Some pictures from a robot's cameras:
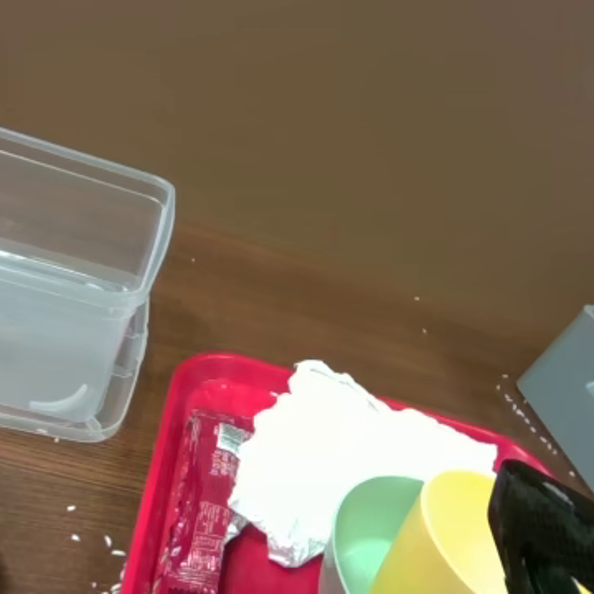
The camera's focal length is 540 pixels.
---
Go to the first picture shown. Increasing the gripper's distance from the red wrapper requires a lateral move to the right.
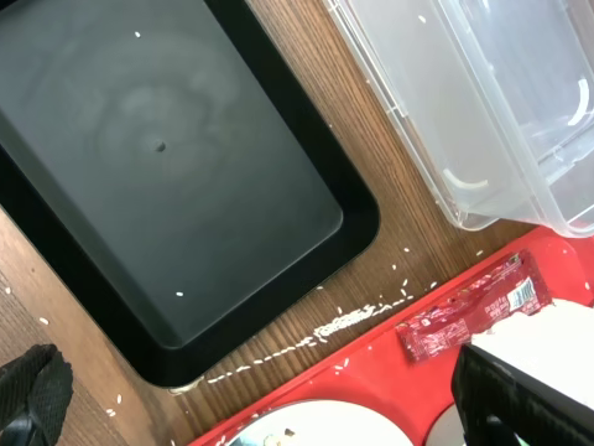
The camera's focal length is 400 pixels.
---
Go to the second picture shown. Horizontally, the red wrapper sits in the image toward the right.
